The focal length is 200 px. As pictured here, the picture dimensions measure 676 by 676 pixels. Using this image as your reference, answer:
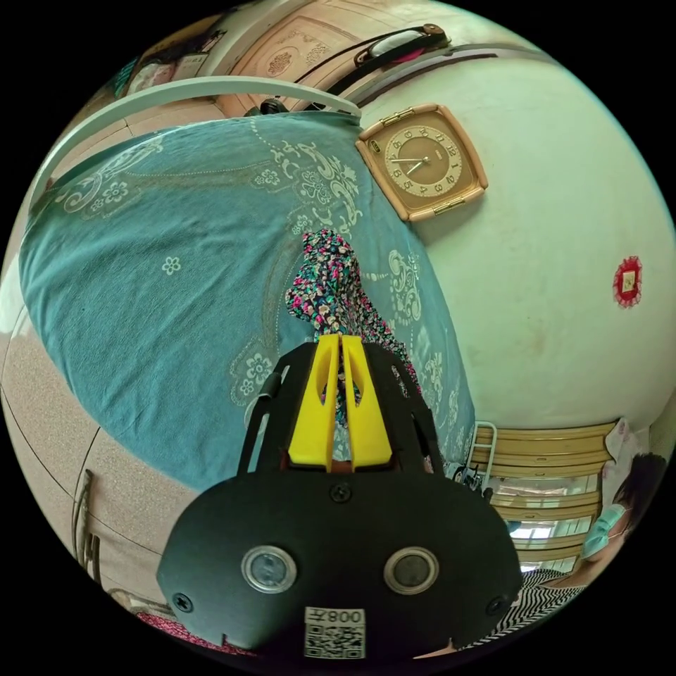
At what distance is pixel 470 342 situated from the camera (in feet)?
3.783

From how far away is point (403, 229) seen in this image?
0.685 meters

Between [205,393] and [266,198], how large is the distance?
34.3 cm

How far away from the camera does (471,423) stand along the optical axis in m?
1.572

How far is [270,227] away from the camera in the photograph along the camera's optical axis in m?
0.301

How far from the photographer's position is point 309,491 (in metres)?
0.048

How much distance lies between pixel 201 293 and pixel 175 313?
4.4cm

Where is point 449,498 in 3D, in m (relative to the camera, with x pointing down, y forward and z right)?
(0.047, 0.044, 0.033)

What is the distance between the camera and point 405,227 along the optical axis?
27.74 inches

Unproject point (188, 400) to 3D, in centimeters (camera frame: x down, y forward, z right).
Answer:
(7.1, 20.0, -19.4)

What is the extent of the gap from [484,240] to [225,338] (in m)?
1.031

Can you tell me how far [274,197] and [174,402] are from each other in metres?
0.380

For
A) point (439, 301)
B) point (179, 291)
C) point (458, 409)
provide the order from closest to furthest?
point (179, 291) → point (439, 301) → point (458, 409)

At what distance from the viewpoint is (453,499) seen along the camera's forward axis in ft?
0.142

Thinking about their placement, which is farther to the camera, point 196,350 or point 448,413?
point 448,413

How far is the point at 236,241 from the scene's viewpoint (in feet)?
0.842

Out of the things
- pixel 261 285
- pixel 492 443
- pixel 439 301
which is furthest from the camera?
pixel 492 443

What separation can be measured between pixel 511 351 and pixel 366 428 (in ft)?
4.768

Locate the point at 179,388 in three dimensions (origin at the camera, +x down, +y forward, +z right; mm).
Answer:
(55, 195, -201)

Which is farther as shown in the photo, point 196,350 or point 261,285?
point 261,285

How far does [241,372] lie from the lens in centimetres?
26.0

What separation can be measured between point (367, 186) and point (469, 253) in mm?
584
